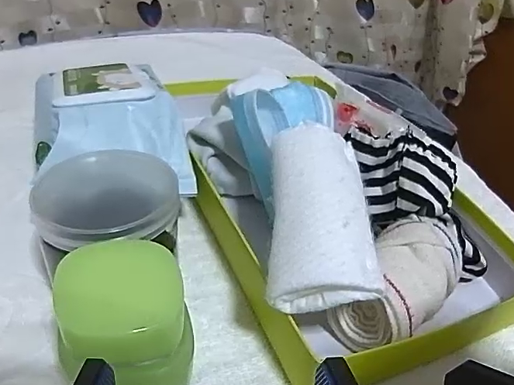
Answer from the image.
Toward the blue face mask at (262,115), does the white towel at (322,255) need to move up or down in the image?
Up.
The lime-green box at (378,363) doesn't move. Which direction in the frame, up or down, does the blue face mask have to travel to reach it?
Down.
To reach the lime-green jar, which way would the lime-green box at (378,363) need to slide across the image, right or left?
Left.
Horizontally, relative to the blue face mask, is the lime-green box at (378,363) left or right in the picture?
Right.
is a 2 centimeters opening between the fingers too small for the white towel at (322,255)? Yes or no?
Yes.
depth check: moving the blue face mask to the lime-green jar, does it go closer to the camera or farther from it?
Closer.
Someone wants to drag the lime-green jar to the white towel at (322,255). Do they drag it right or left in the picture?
Right.
